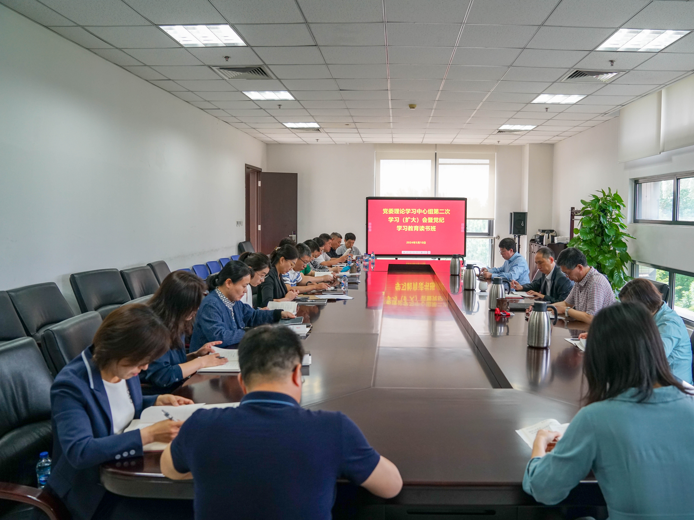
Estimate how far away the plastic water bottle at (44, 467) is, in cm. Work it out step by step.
Opposite edges: (44, 451), (41, 488)
Actual size ~ 12.6 cm
Apparent size = sqrt((44 - 41)**2 + (488 - 451)**2) = 37 px
Focal length ~ 480 px
Distance = focal length * actual size / apparent size = 480 * 12.6 / 37 = 163.5 cm
